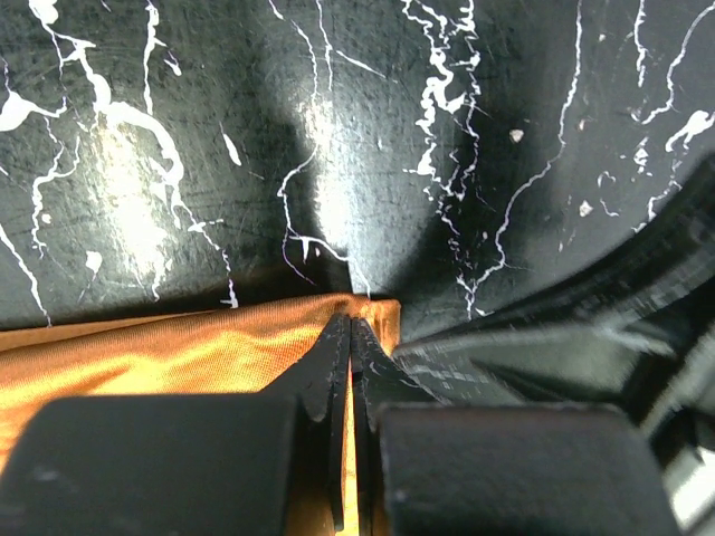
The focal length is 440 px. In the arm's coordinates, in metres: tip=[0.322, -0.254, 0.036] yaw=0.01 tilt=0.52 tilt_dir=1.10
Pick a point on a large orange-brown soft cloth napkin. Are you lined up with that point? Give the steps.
Large orange-brown soft cloth napkin: at (235, 351)
Going straight down, the gripper lands at: (341, 302)
Gap right in the image ≈ -0.040 m
Gap up in the image ≈ -0.007 m
Image right, in the arm's axes = (cos(yaw), sin(yaw)) = (cos(0.01), sin(0.01)) = (1.000, 0.010)
Image up, in the arm's axes = (-sin(yaw), cos(yaw)) = (-0.010, 1.000)
Move = gap right × image right + gap up × image up = -0.040 × (1.000, 0.010) + (-0.007) × (-0.010, 1.000) = (-0.040, -0.007) m
Goal = tip + move = (0.322, -0.254) + (-0.040, -0.007) = (0.282, -0.261) m
Distance to move = √((-0.040)² + (-0.007)²) = 0.041 m
Lined up (within 0.02 m)? 0.041 ≥ 0.02, so no
